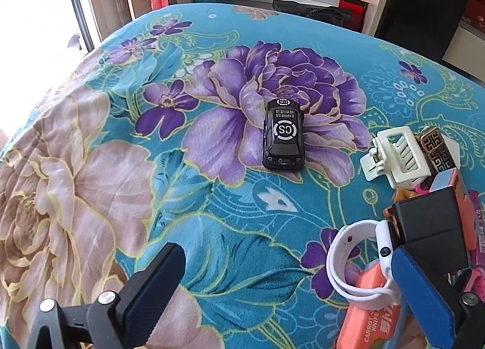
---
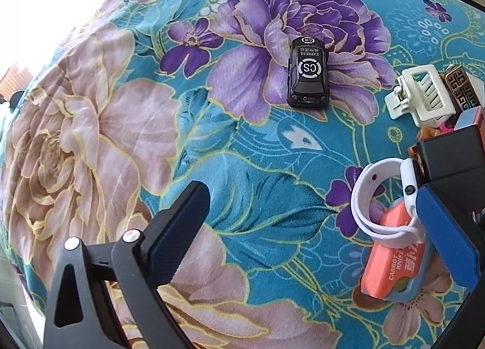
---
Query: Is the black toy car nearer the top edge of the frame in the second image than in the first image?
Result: yes
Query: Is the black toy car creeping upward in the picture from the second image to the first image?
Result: no
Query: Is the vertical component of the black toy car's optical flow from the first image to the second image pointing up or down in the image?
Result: up
